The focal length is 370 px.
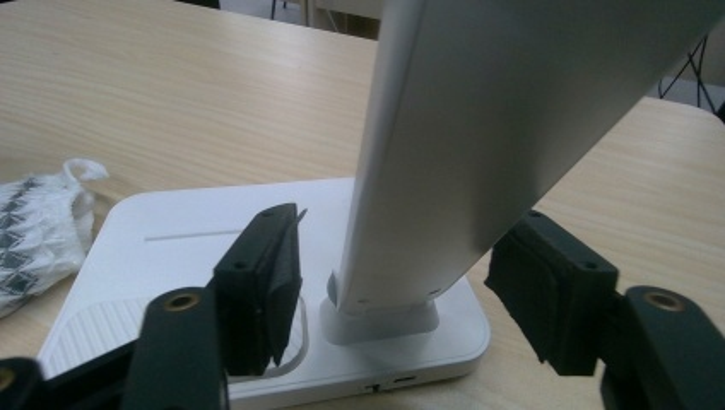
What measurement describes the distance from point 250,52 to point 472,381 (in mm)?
373

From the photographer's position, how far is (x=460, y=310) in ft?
0.513

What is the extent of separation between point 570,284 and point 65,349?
16.2cm

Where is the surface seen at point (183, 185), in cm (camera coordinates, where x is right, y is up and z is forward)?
(-11.1, 1.2, 23.2)

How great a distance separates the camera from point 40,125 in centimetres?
27.1

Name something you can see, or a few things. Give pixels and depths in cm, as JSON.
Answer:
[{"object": "cloth", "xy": [35, 231], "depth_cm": 16.7}]

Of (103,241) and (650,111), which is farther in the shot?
(650,111)

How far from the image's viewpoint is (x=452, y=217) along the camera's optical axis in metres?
0.063

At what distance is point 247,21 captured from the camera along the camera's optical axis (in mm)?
462

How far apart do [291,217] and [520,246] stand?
0.054 m

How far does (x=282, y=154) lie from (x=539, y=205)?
175 mm

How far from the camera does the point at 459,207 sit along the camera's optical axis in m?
0.060

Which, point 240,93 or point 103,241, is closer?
point 103,241

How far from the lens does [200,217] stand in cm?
19.2

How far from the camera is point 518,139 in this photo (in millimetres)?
56

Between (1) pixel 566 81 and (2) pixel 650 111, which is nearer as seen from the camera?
(1) pixel 566 81

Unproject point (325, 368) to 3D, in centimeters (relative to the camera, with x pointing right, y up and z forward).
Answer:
(-1.3, -6.0, 13.5)

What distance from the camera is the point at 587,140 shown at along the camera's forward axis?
2.28 inches
